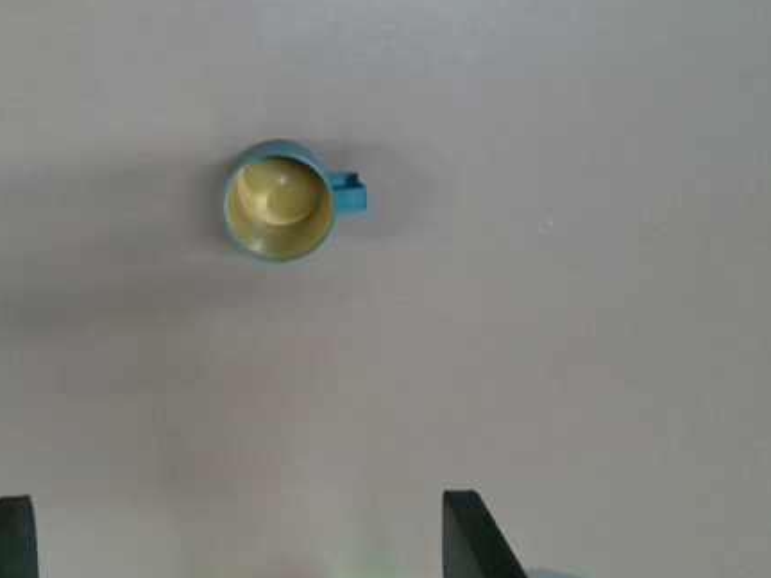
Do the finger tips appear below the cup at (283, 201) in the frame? Yes.
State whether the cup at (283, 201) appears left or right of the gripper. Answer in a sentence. I'd say right.
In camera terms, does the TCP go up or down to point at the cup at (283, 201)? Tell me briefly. Up in the wrist-cam view.
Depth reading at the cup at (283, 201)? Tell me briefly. Approximately 58.6 cm.
